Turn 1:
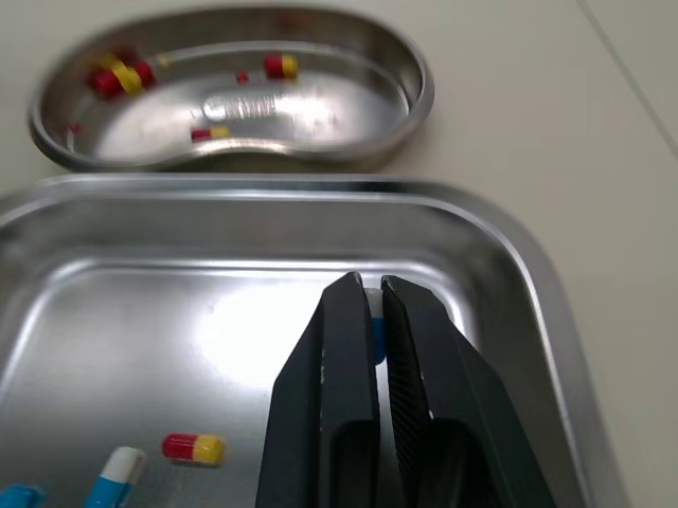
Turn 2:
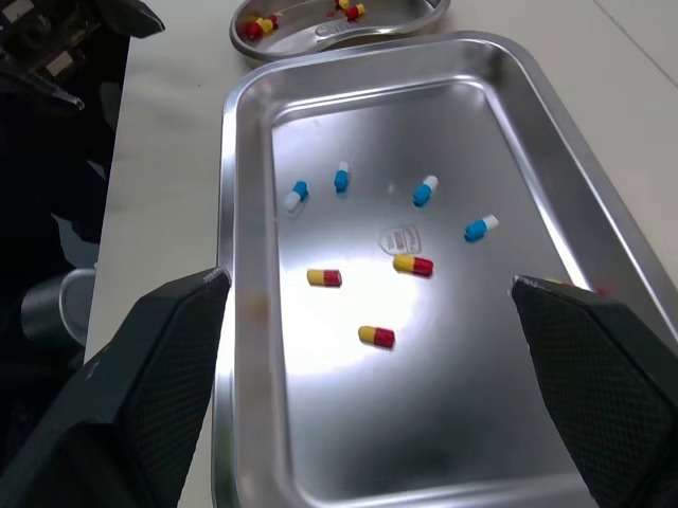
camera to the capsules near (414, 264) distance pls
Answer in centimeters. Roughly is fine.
23 centimetres
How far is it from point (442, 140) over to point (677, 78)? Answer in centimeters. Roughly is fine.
18 centimetres
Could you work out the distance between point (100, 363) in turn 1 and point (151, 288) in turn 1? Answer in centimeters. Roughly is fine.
3 centimetres
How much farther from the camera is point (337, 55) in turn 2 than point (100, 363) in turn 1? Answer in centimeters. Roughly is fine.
13 centimetres
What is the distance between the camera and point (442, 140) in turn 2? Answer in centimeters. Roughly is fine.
29 centimetres
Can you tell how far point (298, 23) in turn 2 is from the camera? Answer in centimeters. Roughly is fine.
37 centimetres
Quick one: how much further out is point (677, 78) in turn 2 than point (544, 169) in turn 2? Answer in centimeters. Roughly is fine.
5 centimetres
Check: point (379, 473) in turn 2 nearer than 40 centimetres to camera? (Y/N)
Y
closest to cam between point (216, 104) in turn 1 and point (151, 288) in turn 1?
point (151, 288) in turn 1
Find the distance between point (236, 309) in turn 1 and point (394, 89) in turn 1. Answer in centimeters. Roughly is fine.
16 centimetres
